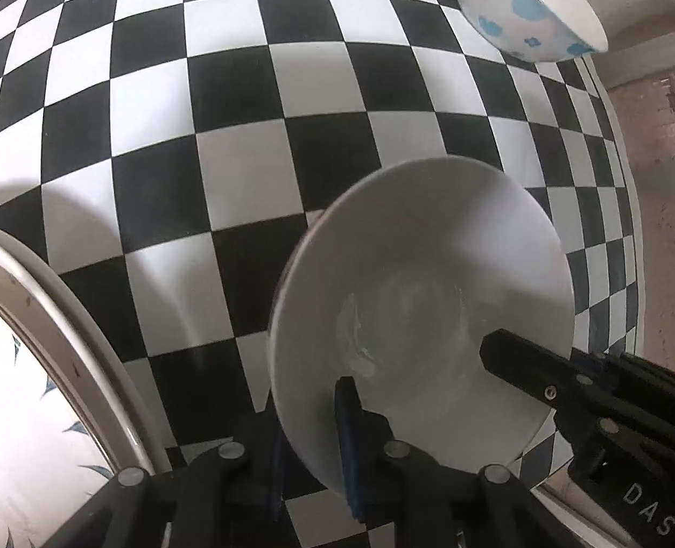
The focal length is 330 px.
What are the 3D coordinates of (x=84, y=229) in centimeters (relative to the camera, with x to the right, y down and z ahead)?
(-12.7, -2.6, 13.1)

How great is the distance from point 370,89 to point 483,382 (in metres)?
0.174

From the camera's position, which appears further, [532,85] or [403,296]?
[532,85]

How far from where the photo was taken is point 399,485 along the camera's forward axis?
0.066m

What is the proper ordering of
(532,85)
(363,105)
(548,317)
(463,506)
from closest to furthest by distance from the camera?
(463,506) → (548,317) → (363,105) → (532,85)

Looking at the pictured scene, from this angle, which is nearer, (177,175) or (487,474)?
(487,474)

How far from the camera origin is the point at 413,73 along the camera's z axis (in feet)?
0.606

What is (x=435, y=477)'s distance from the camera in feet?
0.215

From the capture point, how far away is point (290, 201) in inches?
6.46

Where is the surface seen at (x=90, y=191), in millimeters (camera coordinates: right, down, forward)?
(-125, -46, 131)

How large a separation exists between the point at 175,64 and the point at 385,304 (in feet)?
0.568

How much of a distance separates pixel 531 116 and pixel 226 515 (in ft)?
1.026

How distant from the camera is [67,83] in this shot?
0.120 metres

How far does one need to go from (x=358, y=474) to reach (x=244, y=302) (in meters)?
0.108

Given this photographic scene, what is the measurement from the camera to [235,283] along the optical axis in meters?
0.157

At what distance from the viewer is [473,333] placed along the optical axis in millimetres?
155

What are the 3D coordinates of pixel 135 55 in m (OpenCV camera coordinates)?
(-0.111, -0.131, 0.133)

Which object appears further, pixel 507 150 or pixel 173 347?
pixel 507 150

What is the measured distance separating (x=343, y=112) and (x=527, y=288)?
0.438 feet

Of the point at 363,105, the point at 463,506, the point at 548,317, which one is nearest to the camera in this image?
the point at 463,506

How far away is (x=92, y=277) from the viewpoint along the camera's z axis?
0.133 metres

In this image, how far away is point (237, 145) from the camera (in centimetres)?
15.5

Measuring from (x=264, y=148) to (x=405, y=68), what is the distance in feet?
0.363
